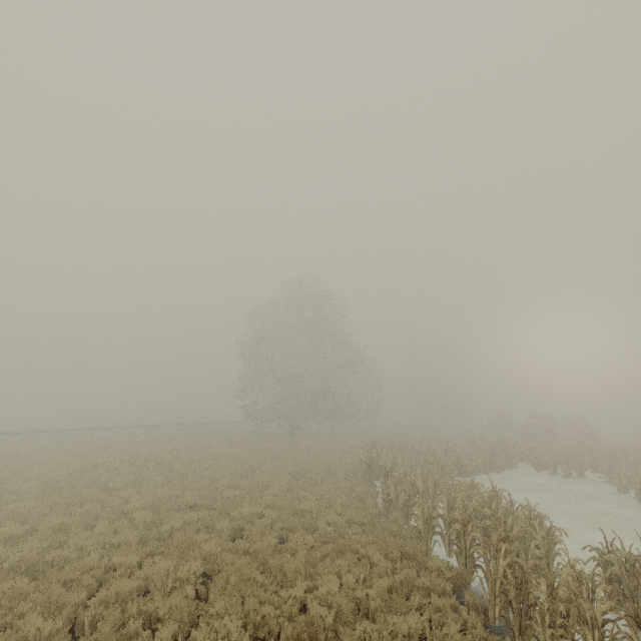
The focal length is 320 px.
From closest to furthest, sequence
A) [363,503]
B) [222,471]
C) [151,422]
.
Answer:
1. [363,503]
2. [222,471]
3. [151,422]

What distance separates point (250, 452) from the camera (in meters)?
23.9

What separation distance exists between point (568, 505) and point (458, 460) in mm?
5805

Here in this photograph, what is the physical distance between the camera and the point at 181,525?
424 inches

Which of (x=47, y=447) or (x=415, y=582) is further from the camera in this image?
(x=47, y=447)

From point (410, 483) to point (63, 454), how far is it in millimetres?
21682

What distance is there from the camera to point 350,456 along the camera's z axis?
25.3 metres

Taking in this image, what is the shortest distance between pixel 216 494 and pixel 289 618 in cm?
894

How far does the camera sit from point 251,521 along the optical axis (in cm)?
1220

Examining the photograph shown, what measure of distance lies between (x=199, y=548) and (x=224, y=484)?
587 centimetres

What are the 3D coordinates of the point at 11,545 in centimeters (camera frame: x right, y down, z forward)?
(-905, 658, 938)

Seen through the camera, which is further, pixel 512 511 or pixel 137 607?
pixel 512 511

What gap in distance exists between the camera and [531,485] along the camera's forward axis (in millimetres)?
21234

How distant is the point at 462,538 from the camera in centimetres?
861

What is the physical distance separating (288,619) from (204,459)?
682 inches

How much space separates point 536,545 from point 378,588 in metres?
5.06

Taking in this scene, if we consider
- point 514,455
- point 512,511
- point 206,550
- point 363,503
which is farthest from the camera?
point 514,455

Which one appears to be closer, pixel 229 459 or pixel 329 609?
pixel 329 609

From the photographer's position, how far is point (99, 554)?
8.80m
